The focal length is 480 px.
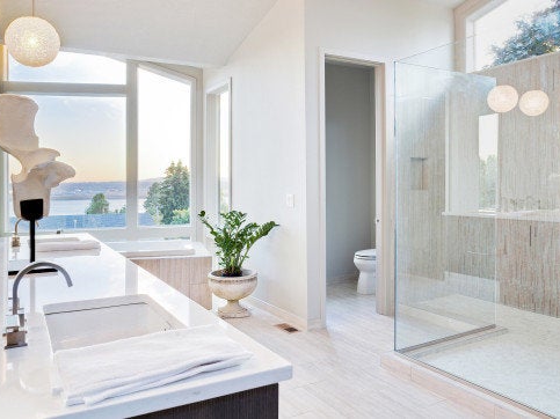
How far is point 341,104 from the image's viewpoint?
570 centimetres

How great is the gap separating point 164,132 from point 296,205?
2.67m

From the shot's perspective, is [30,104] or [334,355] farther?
[334,355]

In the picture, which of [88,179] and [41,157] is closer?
[41,157]

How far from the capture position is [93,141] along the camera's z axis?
18.3ft

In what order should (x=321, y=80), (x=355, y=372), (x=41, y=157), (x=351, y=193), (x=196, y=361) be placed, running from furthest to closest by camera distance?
(x=351, y=193) > (x=321, y=80) > (x=355, y=372) > (x=41, y=157) > (x=196, y=361)

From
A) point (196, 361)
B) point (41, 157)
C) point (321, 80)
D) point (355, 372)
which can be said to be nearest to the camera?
point (196, 361)

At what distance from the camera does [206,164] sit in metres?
5.93

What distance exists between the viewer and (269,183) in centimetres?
430

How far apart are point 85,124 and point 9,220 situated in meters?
1.36

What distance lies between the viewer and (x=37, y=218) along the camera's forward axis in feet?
7.56

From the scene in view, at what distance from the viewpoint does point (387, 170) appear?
4.11 m

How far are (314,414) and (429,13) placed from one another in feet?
12.1

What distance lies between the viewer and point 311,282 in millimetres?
3799

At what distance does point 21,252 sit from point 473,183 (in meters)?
2.67

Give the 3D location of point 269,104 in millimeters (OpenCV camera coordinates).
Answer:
(-93, -935, 4250)

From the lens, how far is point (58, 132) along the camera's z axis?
17.9 ft

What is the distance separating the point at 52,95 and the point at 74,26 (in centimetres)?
158

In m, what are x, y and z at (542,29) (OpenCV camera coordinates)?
(1.37, -0.94, 2.50)

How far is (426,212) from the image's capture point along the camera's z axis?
10.9 feet

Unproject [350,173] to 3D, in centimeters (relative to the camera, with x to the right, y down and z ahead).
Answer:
(86, -44, 581)

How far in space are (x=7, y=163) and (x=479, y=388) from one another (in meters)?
5.09

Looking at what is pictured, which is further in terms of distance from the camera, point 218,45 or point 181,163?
point 181,163
